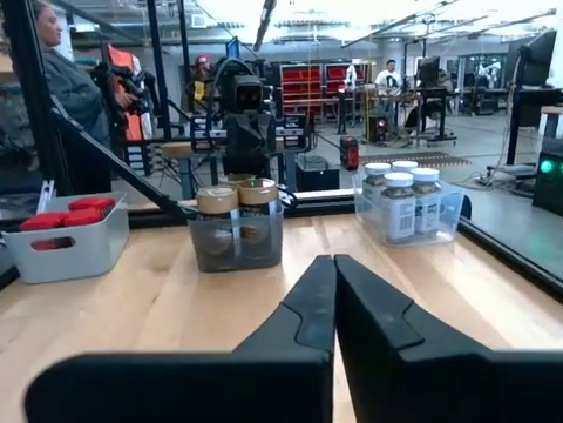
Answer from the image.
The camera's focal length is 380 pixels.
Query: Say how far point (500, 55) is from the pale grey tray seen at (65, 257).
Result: 5.49 meters
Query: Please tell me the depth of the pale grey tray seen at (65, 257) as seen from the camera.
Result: 0.55 meters
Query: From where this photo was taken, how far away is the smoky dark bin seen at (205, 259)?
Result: 0.55 meters
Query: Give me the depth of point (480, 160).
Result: 4.39 meters
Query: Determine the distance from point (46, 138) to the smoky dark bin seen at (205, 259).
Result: 0.42 meters
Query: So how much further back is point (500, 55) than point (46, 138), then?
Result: 3.95 meters
